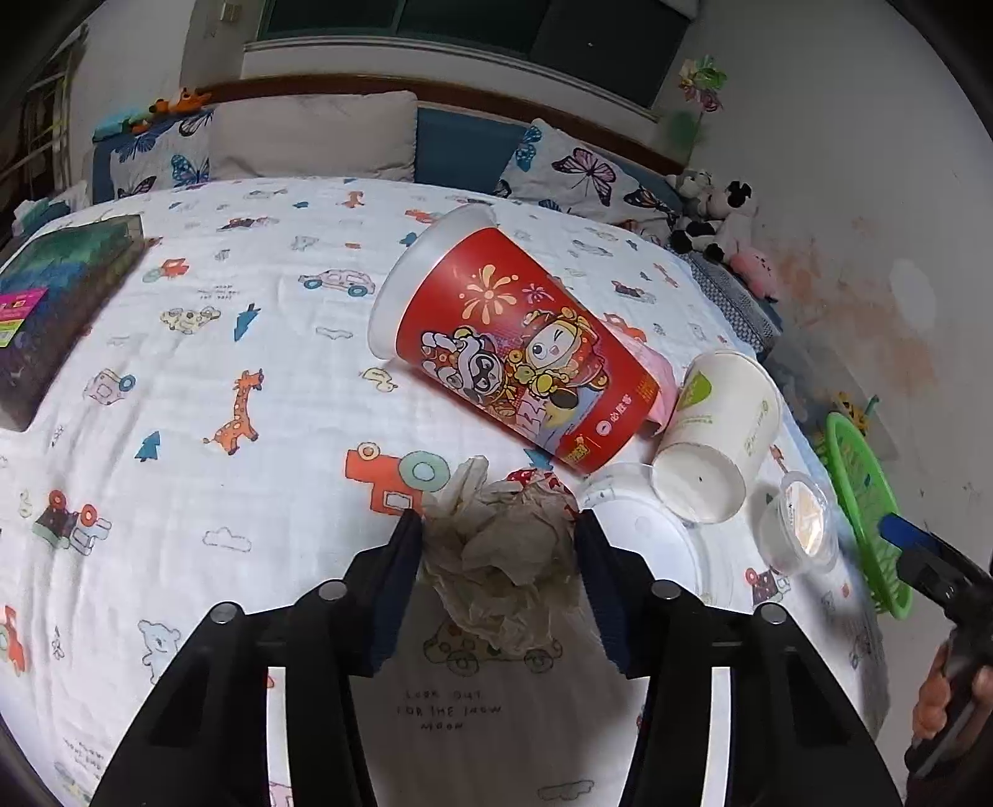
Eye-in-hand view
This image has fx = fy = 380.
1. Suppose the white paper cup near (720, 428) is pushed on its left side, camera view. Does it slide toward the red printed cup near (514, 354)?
No.
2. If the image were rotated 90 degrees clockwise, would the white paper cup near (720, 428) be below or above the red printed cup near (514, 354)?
Below.
